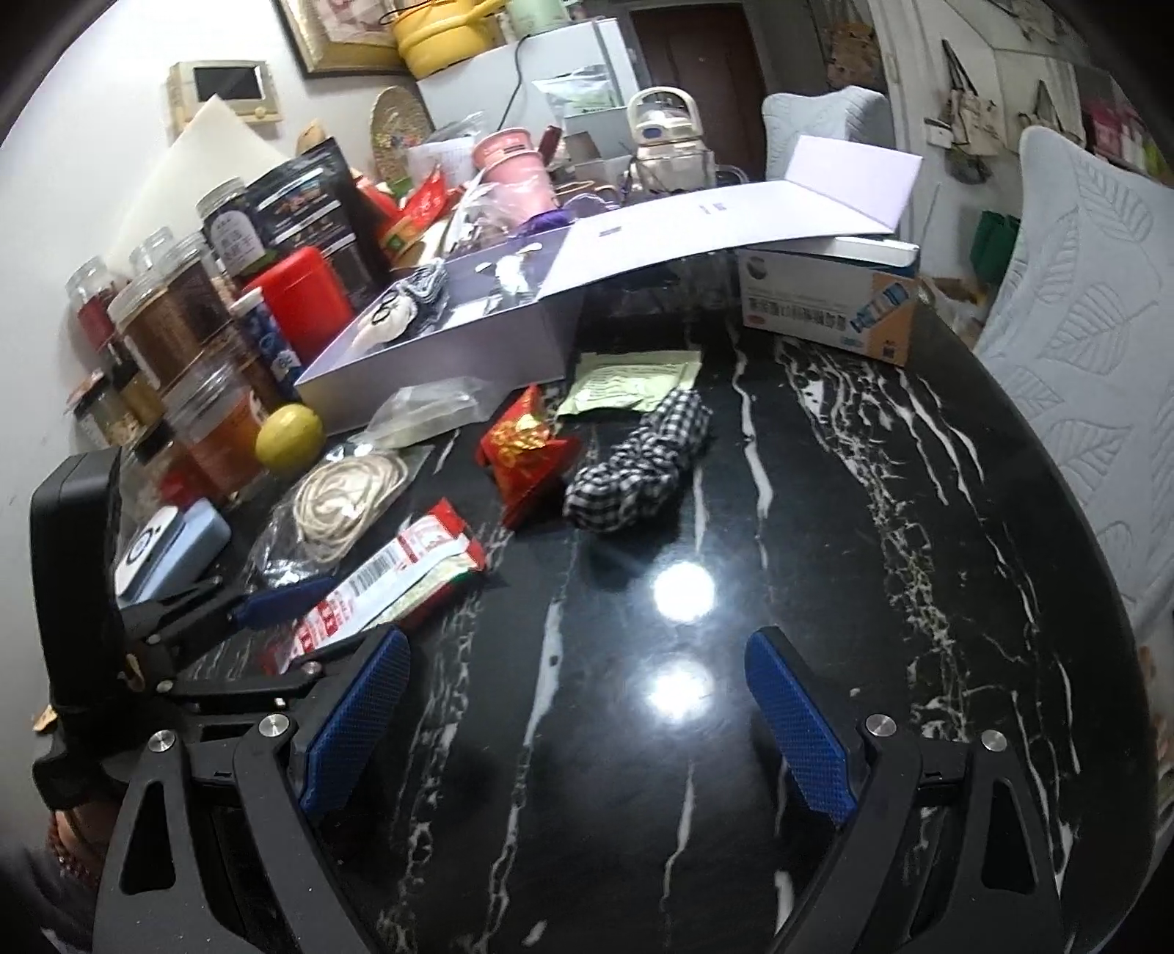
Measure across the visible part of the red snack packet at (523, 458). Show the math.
Actual size ≈ 4.2 cm
Edge pixels: (492, 427), (553, 489)
Size in the image = √((553 - 492)² + (489 - 427)²) = 87 px
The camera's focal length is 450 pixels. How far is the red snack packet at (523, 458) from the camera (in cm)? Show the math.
Depth = focal length × actual size / size in the image = 450 × 4.2 / 87 = 21.7 cm
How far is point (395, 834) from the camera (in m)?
0.12
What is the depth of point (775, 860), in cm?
9.2
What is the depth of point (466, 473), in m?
0.26
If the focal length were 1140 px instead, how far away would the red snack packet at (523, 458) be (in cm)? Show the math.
Depth = focal length × actual size / size in the image = 1140 × 4.2 / 87 = 55.0 cm
